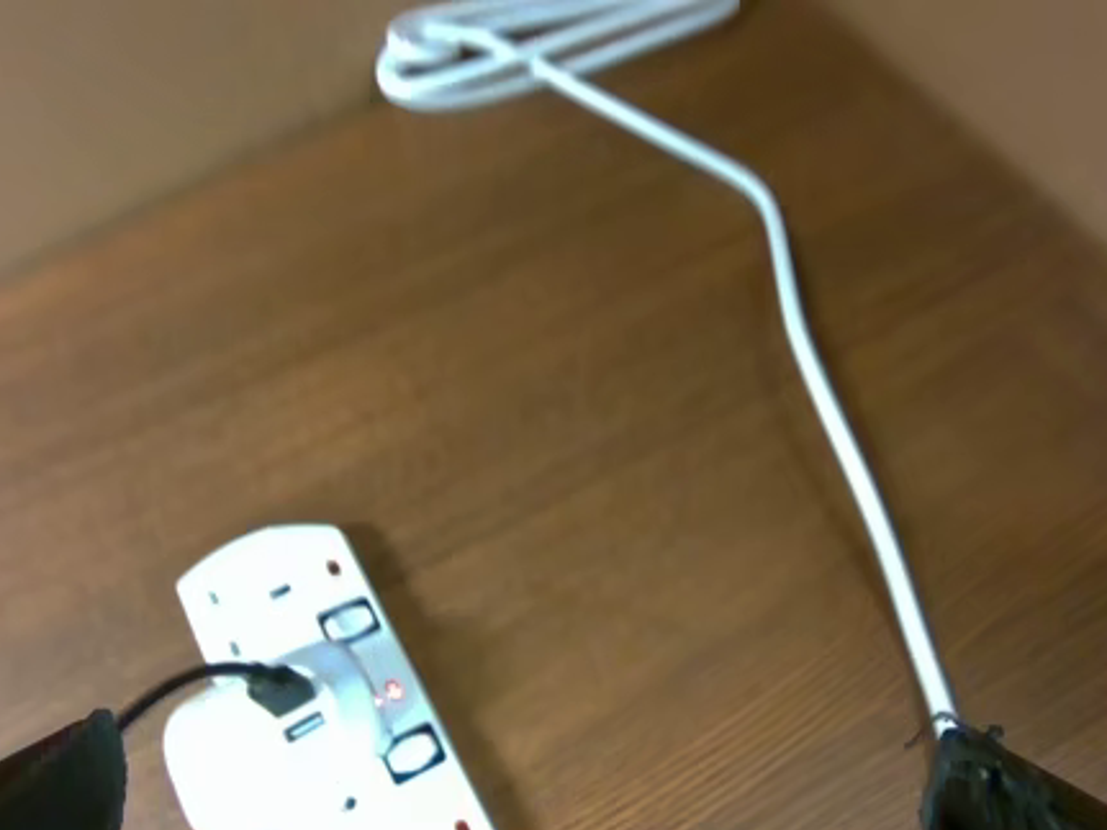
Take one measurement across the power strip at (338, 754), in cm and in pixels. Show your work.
True size ≈ 8.6 cm
Edge pixels: (194, 827), (433, 707)
Apparent size = √((433 − 194)² + (827 − 707)²) = 267 px
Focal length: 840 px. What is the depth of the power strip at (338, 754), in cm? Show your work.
Depth = focal length × true size ÷ apparent size = 840 × 8.6 ÷ 267 = 27.1 cm
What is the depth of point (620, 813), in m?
0.301
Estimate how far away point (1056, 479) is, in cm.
34.6
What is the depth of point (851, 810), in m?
0.298
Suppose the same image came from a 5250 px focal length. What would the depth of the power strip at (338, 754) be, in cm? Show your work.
Depth = focal length × true size ÷ apparent size = 5250 × 8.6 ÷ 267 = 169.1 cm
